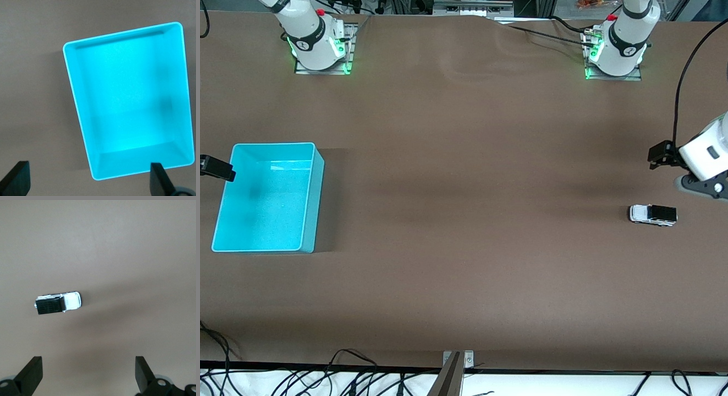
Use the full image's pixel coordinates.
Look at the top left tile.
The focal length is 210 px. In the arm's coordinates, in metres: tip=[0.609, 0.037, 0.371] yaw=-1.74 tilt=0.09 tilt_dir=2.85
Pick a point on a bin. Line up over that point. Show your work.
Bin: pixel (130, 97)
Where the gripper would land: (100, 90)
Offset right in the image ≈ 0.069 m
Offset up in the image ≈ -0.018 m
Image right, in the arm's axes = (cos(yaw), sin(yaw)) = (cos(-1.74), sin(-1.74)) = (-0.168, -0.986)
Image up, in the arm's axes = (-sin(yaw), cos(yaw)) = (0.986, -0.168)
Move = offset right * image right + offset up * image up = 0.069 * (-0.168, -0.986) + (-0.018) * (0.986, -0.168) = (-0.029, -0.065) m
New position = tip + move = (0.609, 0.037) + (-0.029, -0.065) = (0.580, -0.028) m
Length of the move = sqrt((-0.029)^2 + (-0.065)^2) = 0.071 m
Already lined up (within 0.02 m)? 0.071 >= 0.02, so no
